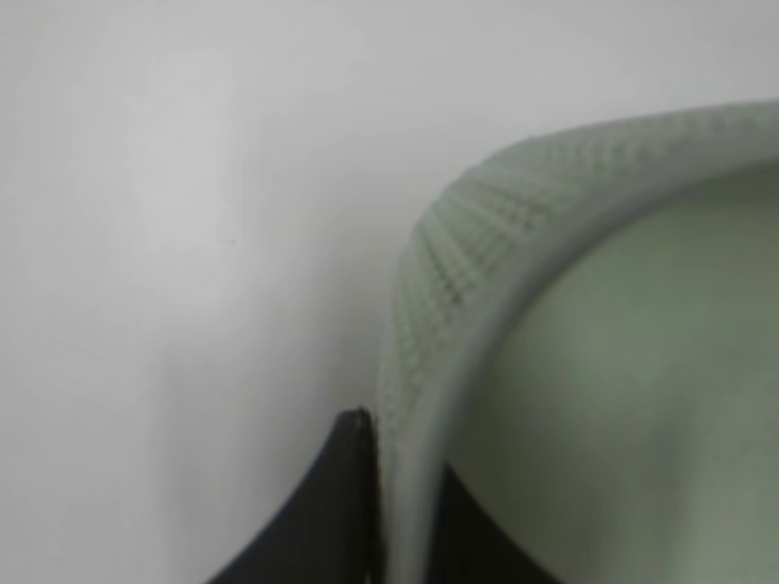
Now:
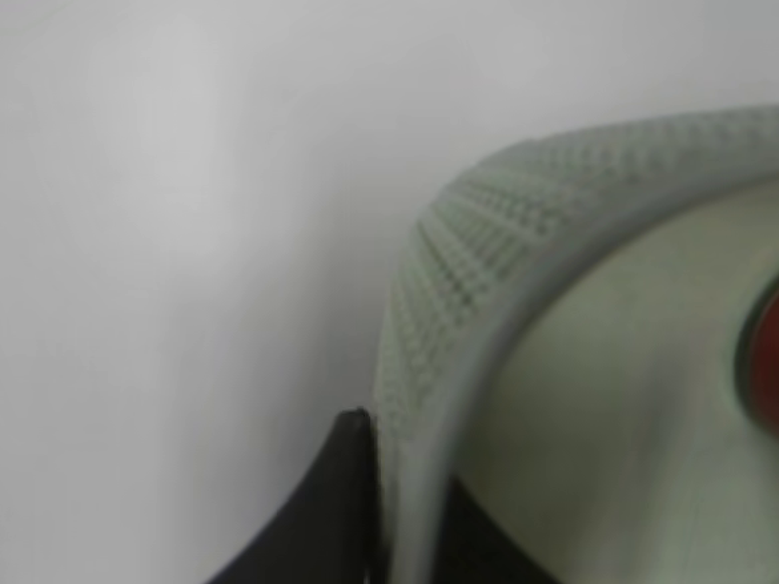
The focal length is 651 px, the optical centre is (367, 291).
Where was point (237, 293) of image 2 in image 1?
[190, 261]
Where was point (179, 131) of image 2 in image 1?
[105, 79]
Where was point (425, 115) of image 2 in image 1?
[385, 38]
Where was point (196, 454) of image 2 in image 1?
[159, 455]
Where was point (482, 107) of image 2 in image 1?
[451, 24]
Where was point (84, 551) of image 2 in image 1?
[39, 579]
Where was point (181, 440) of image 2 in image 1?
[141, 440]
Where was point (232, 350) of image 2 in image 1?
[190, 329]
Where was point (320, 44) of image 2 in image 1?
out of view
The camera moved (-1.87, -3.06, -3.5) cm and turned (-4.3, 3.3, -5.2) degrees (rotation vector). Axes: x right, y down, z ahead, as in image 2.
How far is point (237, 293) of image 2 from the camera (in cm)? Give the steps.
In image 1: (190, 261)
Lens distortion: small
Without the rotation = (190, 261) rotated by (4.3, -3.3, 5.2) degrees = (153, 193)
Shift in y = 193 - 293 = -100 px
Pixels from centre = 193 - 291 = -98 px
Depth = (focal length × move down - pixels from centre × move ahead) / shift = (651 × (-3.06) - (-98) × (-3.5)) / (-100) = (-1992.06 - 343) / (-100) = -2335.06 / (-100) = 23.4 cm
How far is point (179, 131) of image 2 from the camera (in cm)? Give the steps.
In image 1: (105, 79)
Lens distortion: small
Without the rotation = (105, 79) rotated by (4.3, -3.3, 5.2) degrees = (76, -9)
Shift in y = -9 - 131 = -140 px
Pixels from centre = -9 - 291 = -300 px
Depth = (focal length × move down - pixels from centre × move ahead) / shift = (651 × (-3.06) - (-300) × (-3.5)) / (-140) = (-1992.06 - 1050) / (-140) = -3042.06 / (-140) = 21.7 cm
